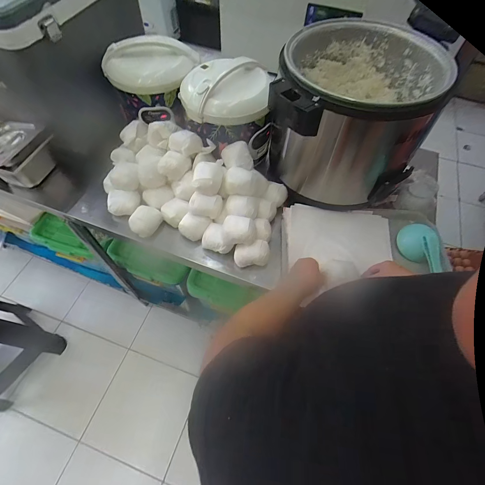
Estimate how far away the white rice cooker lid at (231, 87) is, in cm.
70.1
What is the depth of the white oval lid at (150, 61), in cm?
74.9
